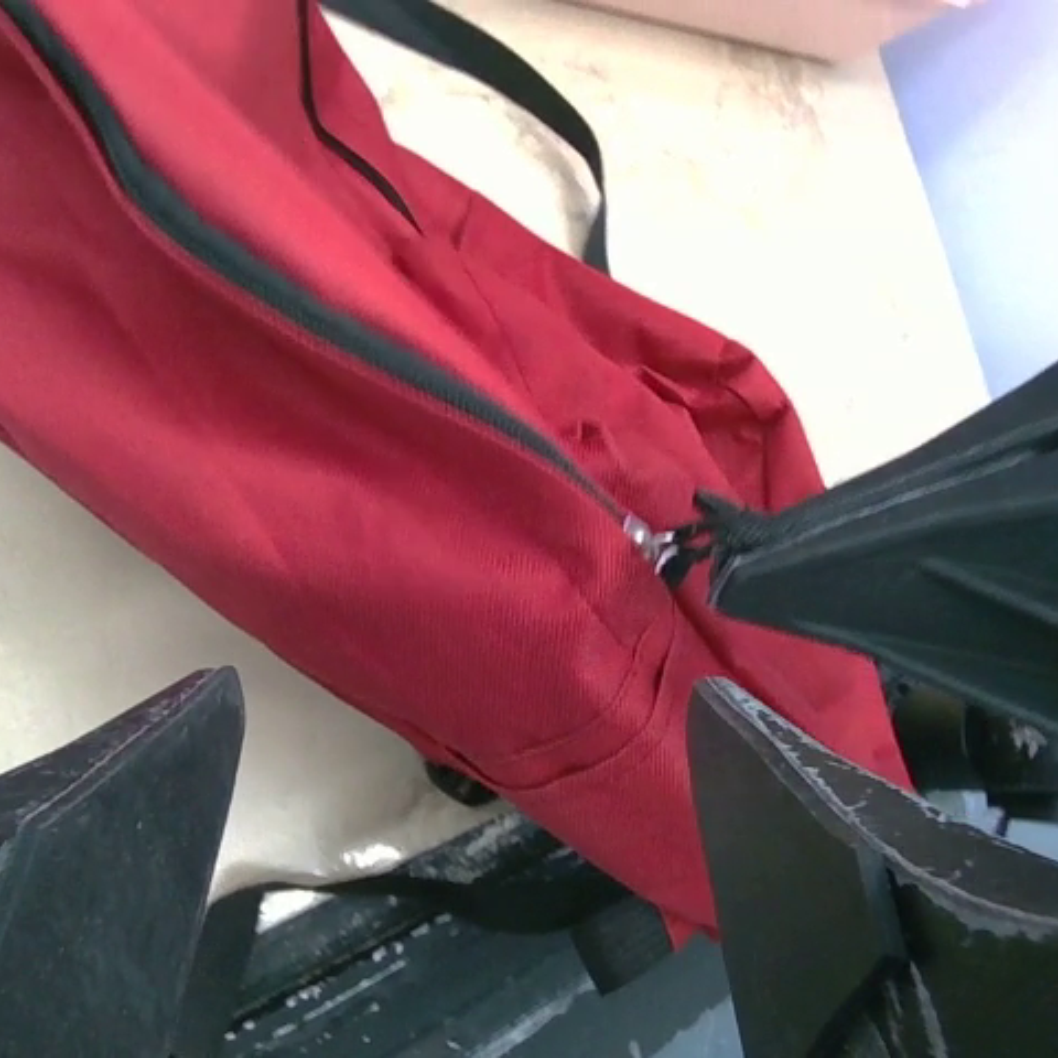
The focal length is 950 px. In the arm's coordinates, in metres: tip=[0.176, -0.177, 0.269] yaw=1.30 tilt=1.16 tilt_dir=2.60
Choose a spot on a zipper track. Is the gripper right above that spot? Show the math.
Zipper track: at (150, 192)
Where the gripper would land: (130, 736)
Error right in the picture ≈ -0.048 m (measured in the arm's xy plane; from this camera angle, the point appears right of the landing spot)
Error up in the picture ≈ 0.091 m
Picture right, in the arm's axes = (cos(yaw), sin(yaw)) = (cos(1.30), sin(1.30)) = (0.267, 0.964)
Picture up, in the arm's axes = (-sin(yaw), cos(yaw)) = (-0.964, 0.267)
Move = error right · picture right + error up · picture up = -0.048 · (0.267, 0.964) + 0.091 · (-0.964, 0.267) = (-0.101, -0.022) m
Target = tip + move = (0.176, -0.177) + (-0.101, -0.022) = (0.075, -0.199) m
Length of the move = √((-0.101)² + (-0.022)²) = 0.103 m
Lined up (within 0.02 m)? 0.103 ≥ 0.02, so no
